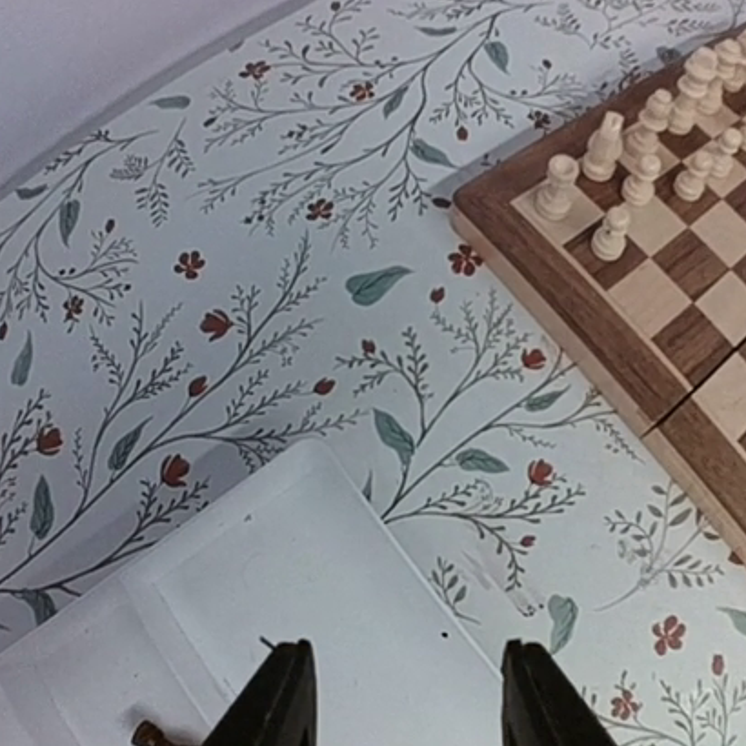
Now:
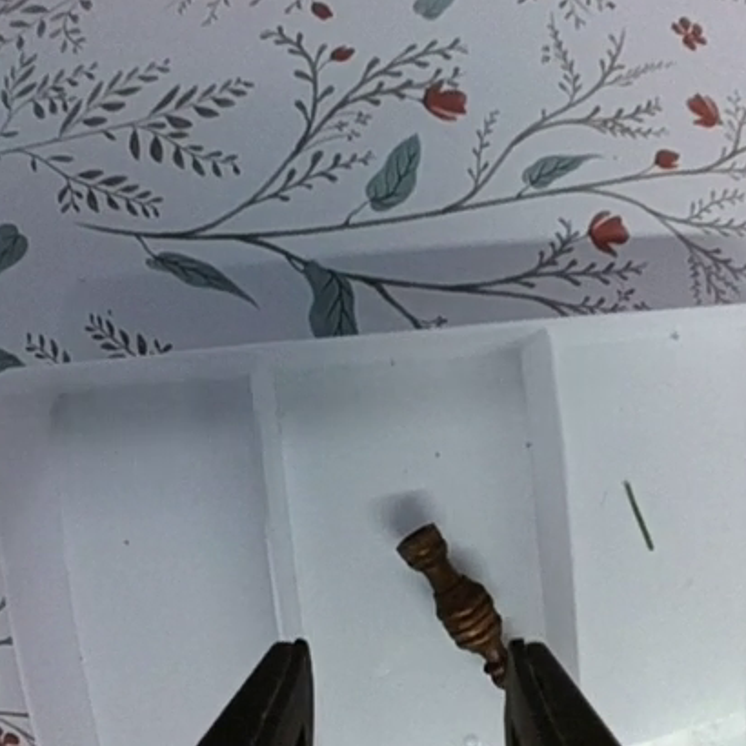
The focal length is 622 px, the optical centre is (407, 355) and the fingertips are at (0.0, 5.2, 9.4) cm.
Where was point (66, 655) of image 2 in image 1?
out of view
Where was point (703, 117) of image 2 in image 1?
[215, 330]
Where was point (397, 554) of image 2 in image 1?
out of view
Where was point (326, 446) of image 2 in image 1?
[79, 698]
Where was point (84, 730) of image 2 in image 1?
out of view
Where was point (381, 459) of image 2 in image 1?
[107, 692]
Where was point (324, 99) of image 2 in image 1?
out of view
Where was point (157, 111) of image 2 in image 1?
out of view
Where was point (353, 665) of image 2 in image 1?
out of view
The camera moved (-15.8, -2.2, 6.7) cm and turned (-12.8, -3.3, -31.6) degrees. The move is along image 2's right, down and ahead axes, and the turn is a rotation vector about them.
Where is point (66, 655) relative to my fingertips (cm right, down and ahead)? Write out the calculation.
Same point in image 1: out of view, so can't triangulate
Depth ≈ 16.5 cm
Right of the camera ≈ -11.1 cm
Down from the camera ≈ 9.8 cm
From the fingertips = (right, down, depth) - fingertips = (-11.1, 9.8, 16.5) - (0.0, 5.2, 9.4) = (-11.1, 4.6, 7.1) cm
Would closing now pinch that exact spot? no
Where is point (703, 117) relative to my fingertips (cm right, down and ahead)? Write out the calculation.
Same point in image 1: (215, 330)
Lens distortion: too large to triangulate
Depth ≈ 21.6 cm
Right of the camera ≈ 11.8 cm
Down from the camera ≈ -9.5 cm
From the fingertips = (right, down, depth) - fingertips = (11.8, -9.5, 21.6) - (0.0, 5.2, 9.4) = (11.8, -14.7, 12.2) cm
Would closing now pinch that exact spot? no
